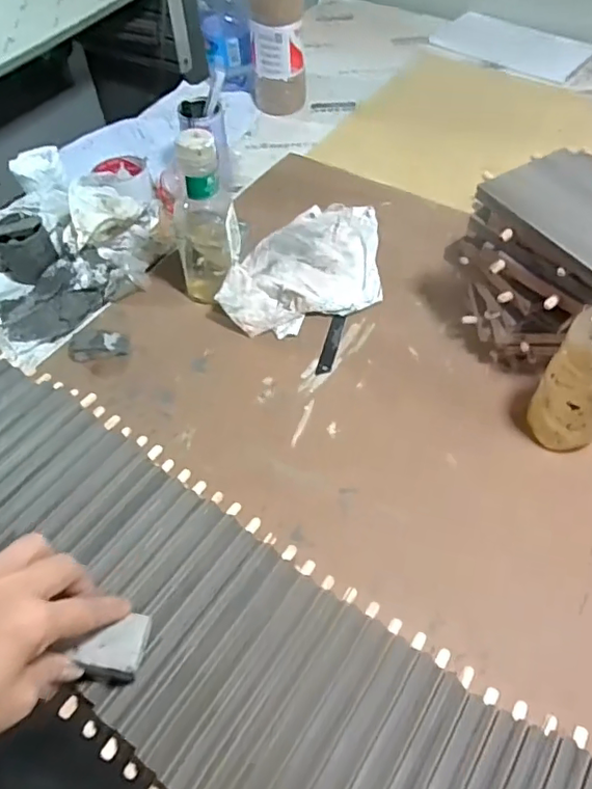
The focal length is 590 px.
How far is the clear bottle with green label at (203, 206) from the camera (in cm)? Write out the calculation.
Opposite edges: (189, 128), (211, 304)
Real size ≈ 20.1 cm
Size in pixels = √((211 - 189)² + (304 - 128)²) = 177 px
Depth = focal length · real size / size in pixels = 590 · 20.1 / 177 = 67.0 cm
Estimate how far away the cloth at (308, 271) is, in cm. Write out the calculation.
Opposite edges: (215, 301), (378, 237)
Real size ≈ 22.4 cm
Size in pixels = √((378 - 215)² + (301 - 237)²) = 175 px
Depth = focal length · real size / size in pixels = 590 · 22.4 / 175 = 75.5 cm
